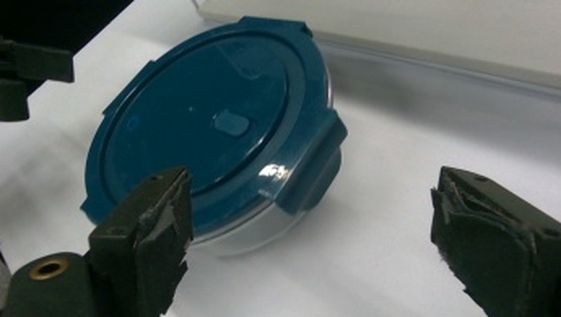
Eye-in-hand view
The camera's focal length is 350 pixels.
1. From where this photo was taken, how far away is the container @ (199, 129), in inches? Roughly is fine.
7 inches from the camera.
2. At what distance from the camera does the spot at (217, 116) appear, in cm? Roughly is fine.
18 centimetres from the camera.
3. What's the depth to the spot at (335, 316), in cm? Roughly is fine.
Approximately 18 centimetres.
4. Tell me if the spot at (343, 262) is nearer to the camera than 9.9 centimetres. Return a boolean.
false
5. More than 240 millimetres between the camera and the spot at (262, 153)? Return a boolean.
false
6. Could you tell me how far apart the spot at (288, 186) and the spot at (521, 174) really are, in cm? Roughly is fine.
Close to 13 centimetres.
